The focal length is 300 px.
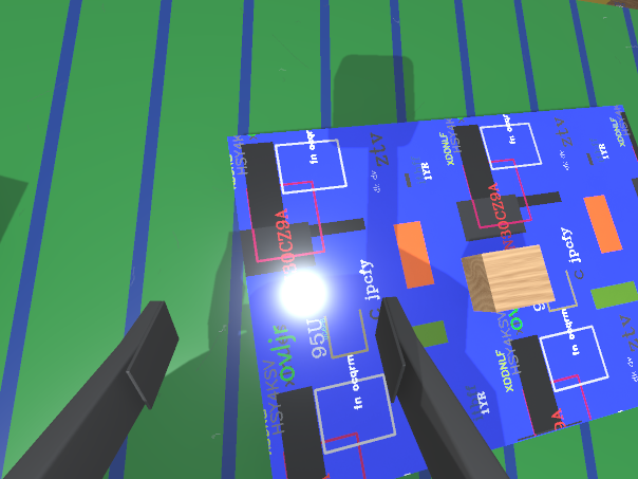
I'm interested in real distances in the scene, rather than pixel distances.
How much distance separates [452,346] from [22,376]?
7.89 inches

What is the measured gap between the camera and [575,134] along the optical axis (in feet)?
0.615

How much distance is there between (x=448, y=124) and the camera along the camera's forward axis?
17.4 cm

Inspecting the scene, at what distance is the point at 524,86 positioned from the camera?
0.702ft

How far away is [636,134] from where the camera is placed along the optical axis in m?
0.222

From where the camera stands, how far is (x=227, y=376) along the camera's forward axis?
149 millimetres

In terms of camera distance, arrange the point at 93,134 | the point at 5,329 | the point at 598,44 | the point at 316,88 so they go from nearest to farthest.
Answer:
the point at 5,329
the point at 93,134
the point at 316,88
the point at 598,44

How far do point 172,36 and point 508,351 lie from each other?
0.836 ft

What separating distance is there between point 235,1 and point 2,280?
0.658ft

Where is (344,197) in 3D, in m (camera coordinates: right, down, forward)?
(0.013, -0.022, 0.156)

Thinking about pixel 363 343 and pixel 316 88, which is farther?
pixel 316 88

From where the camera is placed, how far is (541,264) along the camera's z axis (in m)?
0.148

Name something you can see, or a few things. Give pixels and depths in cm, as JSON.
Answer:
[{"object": "book", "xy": [410, 244], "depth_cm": 15.6}, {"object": "block", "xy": [507, 279], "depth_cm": 14.4}]

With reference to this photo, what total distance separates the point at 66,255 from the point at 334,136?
0.147 meters

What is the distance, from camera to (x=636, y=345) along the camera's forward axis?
0.166 meters

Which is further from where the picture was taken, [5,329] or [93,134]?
[93,134]

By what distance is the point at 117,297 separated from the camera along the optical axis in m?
0.148

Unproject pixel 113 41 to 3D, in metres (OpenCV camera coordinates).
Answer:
(-0.118, -0.113, 0.172)
